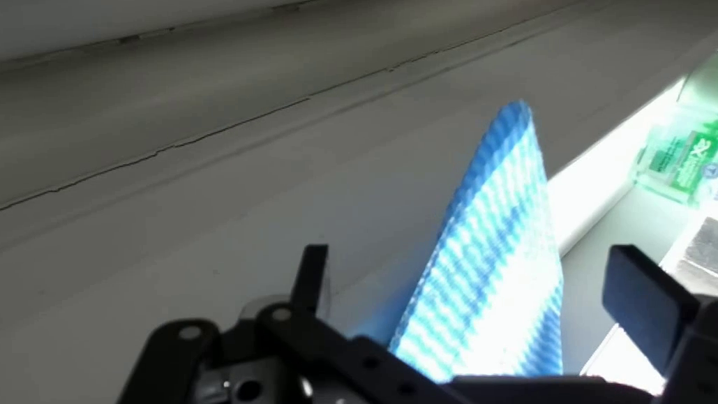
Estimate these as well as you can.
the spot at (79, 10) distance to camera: 30.1 centimeters
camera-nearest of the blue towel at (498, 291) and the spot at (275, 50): the blue towel at (498, 291)
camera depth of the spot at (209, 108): 31.4 centimeters
